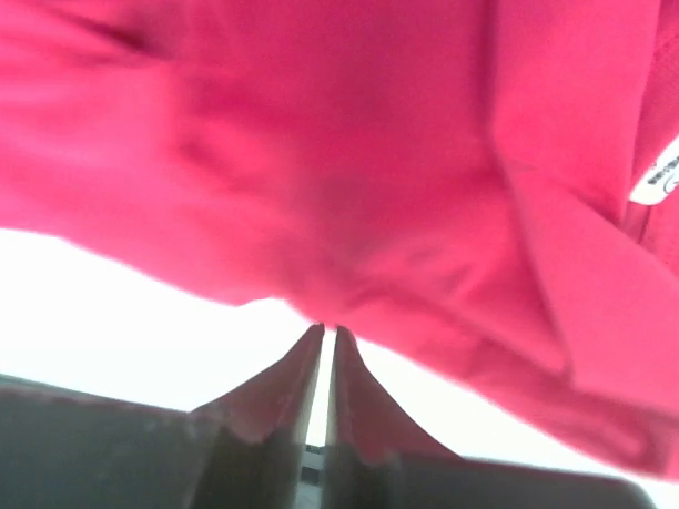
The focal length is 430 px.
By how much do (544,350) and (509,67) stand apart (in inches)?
4.49

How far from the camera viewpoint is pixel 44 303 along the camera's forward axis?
206 millimetres

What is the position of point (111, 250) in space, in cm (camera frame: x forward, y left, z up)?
(19.2, 10.2, 0.2)

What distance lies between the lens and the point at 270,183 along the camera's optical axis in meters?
0.172

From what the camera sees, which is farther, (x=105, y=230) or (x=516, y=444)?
(x=516, y=444)

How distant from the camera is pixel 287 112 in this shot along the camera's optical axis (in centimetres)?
15.6

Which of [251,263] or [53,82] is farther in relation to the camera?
[251,263]

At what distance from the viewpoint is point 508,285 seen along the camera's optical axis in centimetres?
17.6

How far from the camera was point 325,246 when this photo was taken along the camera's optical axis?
0.184 metres

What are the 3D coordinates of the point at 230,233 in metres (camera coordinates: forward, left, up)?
(0.184, 0.046, 0.009)

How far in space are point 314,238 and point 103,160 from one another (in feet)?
0.287

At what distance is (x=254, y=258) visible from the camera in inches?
7.41

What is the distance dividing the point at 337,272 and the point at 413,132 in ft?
0.217

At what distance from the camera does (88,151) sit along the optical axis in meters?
0.165

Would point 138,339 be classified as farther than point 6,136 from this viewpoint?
Yes

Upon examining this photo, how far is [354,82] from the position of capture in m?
0.145

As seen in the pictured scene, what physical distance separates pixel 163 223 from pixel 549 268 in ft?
0.516

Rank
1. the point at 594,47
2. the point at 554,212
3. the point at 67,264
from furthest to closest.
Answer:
the point at 67,264 > the point at 554,212 > the point at 594,47

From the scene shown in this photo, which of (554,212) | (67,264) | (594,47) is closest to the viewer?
(594,47)

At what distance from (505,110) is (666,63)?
45 millimetres

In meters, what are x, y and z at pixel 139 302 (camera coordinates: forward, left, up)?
(0.200, 0.093, -0.022)

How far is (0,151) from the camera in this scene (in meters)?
0.172

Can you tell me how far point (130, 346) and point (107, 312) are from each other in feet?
0.077
